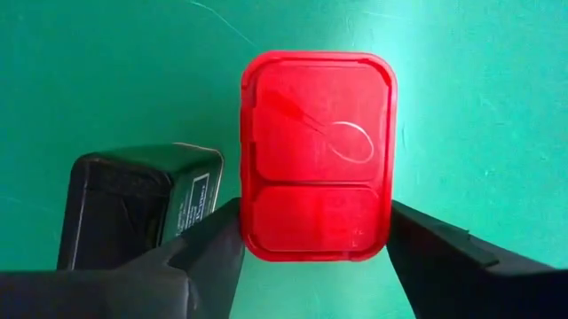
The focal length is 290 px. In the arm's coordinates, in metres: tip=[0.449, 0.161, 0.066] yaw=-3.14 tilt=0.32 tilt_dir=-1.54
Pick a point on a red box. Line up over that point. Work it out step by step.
Red box: at (318, 107)
Where the gripper would land: (314, 210)
Offset right in the image ≈ -0.002 m
Offset up in the image ≈ 0.035 m
Image right, in the arm's axes = (cos(yaw), sin(yaw)) = (cos(-3.14), sin(-3.14)) = (-1.000, -0.002)
Image up, in the arm's axes = (-sin(yaw), cos(yaw)) = (0.002, -1.000)
Move = offset right * image right + offset up * image up = -0.002 * (-1.000, -0.002) + 0.035 * (0.002, -1.000) = (0.002, -0.035) m
Goal = tip + move = (0.449, 0.161) + (0.002, -0.035) = (0.451, 0.126) m
Distance to move = sqrt(0.002^2 + (-0.035)^2) = 0.035 m
Lined up before moving (within 0.02 m)? 0.035 >= 0.02, so no
